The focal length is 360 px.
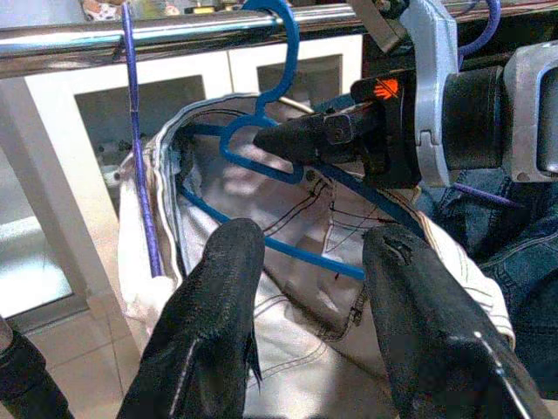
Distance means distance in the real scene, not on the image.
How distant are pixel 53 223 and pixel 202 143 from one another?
3.043 feet

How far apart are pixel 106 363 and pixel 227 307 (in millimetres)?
1114

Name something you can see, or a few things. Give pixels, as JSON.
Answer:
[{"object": "blue hanger", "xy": [260, 120]}]

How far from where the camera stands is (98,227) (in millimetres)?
716

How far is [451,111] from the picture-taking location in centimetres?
15.5

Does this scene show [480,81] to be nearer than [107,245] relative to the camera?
Yes

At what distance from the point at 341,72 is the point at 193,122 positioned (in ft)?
2.292

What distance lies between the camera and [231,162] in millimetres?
268

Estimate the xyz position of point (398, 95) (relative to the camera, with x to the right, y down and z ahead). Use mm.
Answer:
(54, -54, 163)

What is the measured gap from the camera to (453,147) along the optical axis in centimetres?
15.8

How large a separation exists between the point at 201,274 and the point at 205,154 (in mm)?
230

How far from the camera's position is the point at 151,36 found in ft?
0.600

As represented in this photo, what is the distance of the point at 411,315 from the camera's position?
67mm

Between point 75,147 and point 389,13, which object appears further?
point 75,147

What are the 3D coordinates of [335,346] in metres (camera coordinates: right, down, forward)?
(0.039, 0.097, 0.256)

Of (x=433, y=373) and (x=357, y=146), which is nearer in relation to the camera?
(x=433, y=373)

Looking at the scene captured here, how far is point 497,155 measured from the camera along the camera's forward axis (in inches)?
5.99

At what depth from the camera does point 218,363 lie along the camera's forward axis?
62mm
